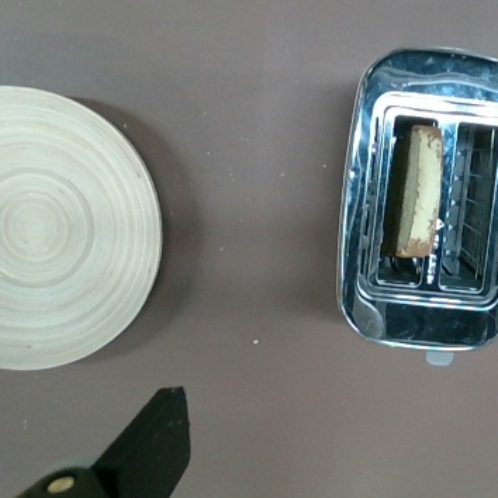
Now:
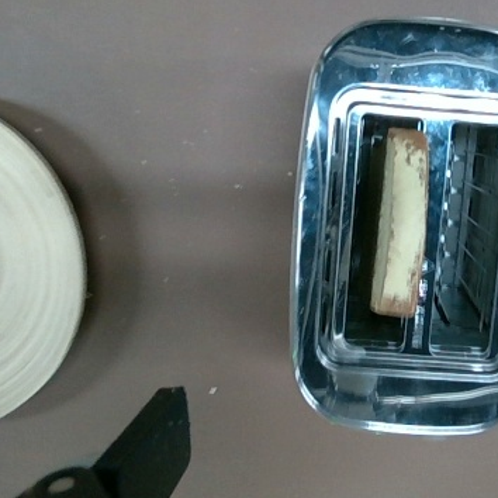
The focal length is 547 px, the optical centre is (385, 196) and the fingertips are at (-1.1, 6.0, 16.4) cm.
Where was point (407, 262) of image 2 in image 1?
[427, 214]
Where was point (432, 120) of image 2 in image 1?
[444, 120]
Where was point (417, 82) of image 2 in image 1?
[434, 92]
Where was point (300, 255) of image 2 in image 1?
[347, 214]
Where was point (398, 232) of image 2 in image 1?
[422, 193]
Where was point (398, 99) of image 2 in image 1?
[421, 104]
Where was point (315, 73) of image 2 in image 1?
[362, 86]
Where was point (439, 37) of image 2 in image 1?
[450, 61]
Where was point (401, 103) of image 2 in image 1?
[423, 107]
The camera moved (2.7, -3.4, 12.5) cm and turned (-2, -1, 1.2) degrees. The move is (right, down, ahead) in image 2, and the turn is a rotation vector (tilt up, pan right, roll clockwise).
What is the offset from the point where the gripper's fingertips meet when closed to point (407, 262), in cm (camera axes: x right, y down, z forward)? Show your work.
In image 1: (427, 214)
Lens distortion: small
Without the rotation = (427, 214) rotated by (2, 1, -1.2) degrees = (437, 194)
Parallax in y = 194 - 262 = -68 px
Pixels from centre = 194 - 196 = -2 px
Depth = (focal length · move down - pixels from centre · move ahead) / parallax = (547 · (-3.4) - (-2) · 12.5) / (-68) = (-1859.8 - (-25)) / (-68) = -1834.8 / (-68) = 27.0 cm
Right of the camera = (x - centre x) · depth / focal length = (407 - 385) · 27.0 / 547 = 1.1 cm
Down from the camera = (y - centre y) · depth / focal length = (262 - 196) · 27.0 / 547 = 3.3 cm
From the fingertips = (right, down, depth) - fingertips = (1.1, 3.3, 27.0) - (-1.1, 6.0, 16.4) = (2.2, -2.7, 10.6) cm
Between the fingers? no
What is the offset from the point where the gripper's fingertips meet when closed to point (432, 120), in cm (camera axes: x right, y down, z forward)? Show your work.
In image 1: (444, 120)
Lens distortion: small
Without the rotation = (444, 120) rotated by (2, 1, -1.2) degrees = (452, 99)
Parallax in y = 99 - 120 = -21 px
Pixels from centre = 99 - 196 = -97 px
Depth = (focal length · move down - pixels from centre · move ahead) / parallax = (547 · (-3.4) - (-97) · 12.5) / (-21) = (-1859.8 - (-1212.5)) / (-21) = -647.3 / (-21) = 30.8 cm
Right of the camera = (x - centre x) · depth / focal length = (432 - 385) · 30.8 / 547 = 2.6 cm
Down from the camera = (y - centre y) · depth / focal length = (120 - 196) · 30.8 / 547 = -4.3 cm
From the fingertips = (right, down, depth) - fingertips = (2.6, -4.3, 30.8) - (-1.1, 6.0, 16.4) = (3.7, -10.3, 14.4) cm
Between the fingers? no
